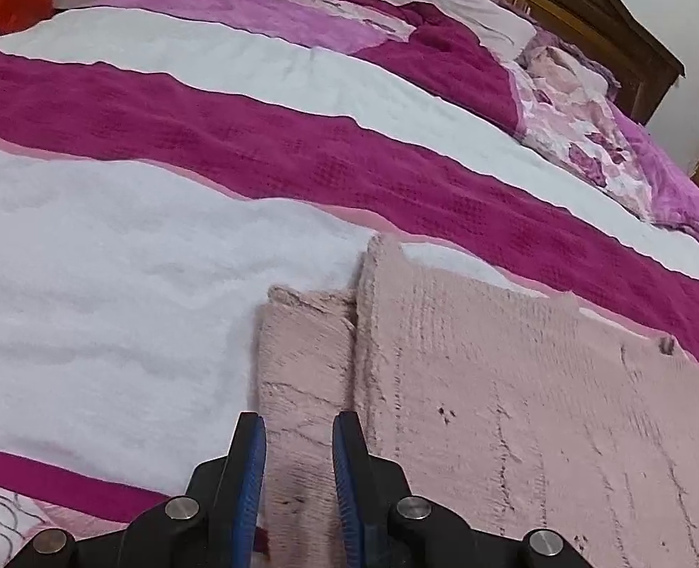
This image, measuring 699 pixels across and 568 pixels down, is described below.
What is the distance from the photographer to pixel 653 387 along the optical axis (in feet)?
0.946

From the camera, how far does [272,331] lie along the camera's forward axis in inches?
7.32

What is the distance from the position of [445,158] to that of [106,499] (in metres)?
0.416

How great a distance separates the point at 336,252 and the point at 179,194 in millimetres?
98

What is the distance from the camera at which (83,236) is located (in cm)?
19.1

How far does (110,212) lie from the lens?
208 millimetres

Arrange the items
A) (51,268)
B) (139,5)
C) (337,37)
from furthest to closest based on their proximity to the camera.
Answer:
(337,37)
(139,5)
(51,268)

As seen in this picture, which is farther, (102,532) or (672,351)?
(672,351)

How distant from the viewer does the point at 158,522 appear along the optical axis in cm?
6.5

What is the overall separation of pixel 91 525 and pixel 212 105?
1.122 feet

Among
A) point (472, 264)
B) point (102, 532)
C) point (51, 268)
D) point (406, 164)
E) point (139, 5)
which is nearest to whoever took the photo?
point (102, 532)

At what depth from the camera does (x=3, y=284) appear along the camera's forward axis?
0.508ft

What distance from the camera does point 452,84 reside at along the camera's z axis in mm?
606

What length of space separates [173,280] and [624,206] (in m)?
0.677

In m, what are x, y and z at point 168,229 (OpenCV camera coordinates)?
(-0.095, -0.030, 0.216)

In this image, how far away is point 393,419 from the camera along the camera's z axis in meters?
0.166

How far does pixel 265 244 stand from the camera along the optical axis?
0.767ft

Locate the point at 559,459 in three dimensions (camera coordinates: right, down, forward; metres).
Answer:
(0.108, 0.085, 0.188)

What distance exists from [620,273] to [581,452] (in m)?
0.283

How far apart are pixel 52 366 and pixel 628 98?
2143mm

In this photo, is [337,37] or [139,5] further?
[337,37]

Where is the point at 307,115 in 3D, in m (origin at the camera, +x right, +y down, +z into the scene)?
(-0.038, -0.165, 0.400)

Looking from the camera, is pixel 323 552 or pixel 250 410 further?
pixel 250 410
